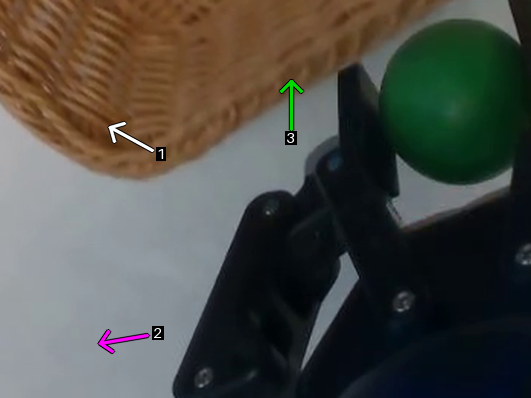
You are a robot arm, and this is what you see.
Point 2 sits 21.4 in from the camera.
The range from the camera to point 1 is 14.5 in.
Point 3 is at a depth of 12.9 in.
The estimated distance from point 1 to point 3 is 3.3 in.
